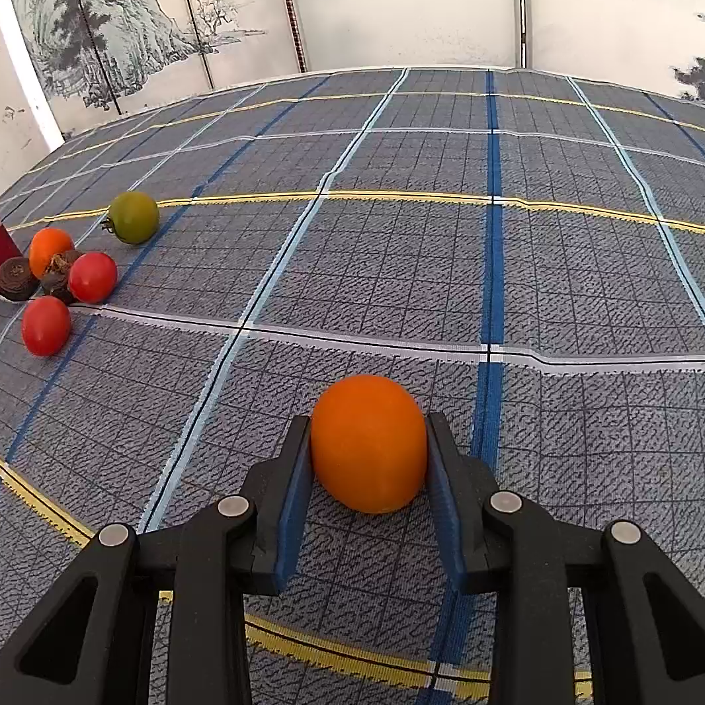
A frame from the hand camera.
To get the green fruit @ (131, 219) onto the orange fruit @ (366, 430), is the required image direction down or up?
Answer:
down
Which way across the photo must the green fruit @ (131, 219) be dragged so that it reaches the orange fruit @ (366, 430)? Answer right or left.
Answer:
right
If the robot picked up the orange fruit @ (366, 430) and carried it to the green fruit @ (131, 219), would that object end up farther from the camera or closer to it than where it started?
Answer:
farther
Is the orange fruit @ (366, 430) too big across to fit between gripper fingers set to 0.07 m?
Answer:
Nope.
